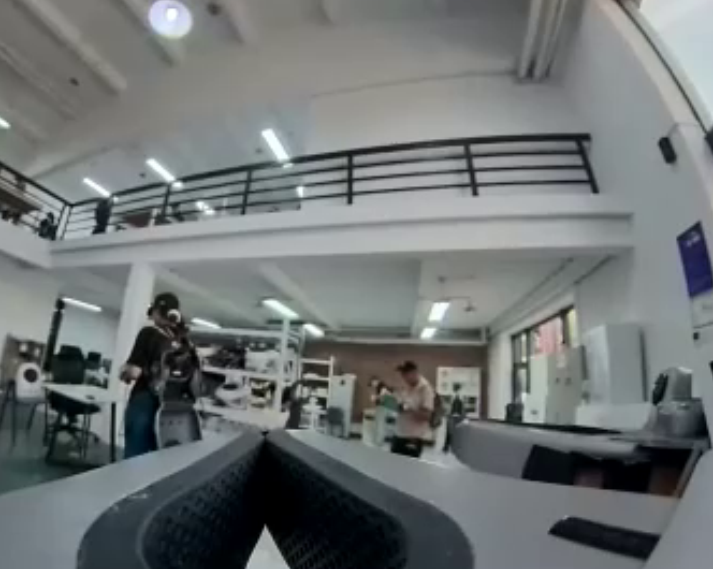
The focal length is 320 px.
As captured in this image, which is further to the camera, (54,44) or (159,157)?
(159,157)

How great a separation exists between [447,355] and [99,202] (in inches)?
306.36

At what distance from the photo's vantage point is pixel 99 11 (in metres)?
2.991

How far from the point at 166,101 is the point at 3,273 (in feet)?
13.907

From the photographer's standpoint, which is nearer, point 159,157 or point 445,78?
point 445,78

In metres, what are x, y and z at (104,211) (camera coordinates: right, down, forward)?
(-3.978, -1.203, 4.090)

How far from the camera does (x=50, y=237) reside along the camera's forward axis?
3968mm

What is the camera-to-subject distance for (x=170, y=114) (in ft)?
14.225

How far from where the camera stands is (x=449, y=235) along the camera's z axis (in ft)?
9.864

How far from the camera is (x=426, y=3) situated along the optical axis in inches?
150.91

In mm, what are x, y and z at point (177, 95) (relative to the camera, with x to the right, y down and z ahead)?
(-2820, -3236, 4366)

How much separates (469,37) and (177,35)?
378.7 centimetres

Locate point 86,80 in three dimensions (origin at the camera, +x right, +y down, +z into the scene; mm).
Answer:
(-4702, -3898, 3979)

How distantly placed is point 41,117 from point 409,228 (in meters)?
7.752

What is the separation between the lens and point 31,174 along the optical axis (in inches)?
184.25

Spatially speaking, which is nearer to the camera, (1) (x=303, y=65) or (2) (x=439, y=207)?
(2) (x=439, y=207)

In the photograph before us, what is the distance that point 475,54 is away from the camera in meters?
3.834

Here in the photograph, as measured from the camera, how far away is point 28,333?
390.2 cm

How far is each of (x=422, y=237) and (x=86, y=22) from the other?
5.930 metres

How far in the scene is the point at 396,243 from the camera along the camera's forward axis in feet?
9.992

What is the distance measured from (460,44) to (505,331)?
18.252ft
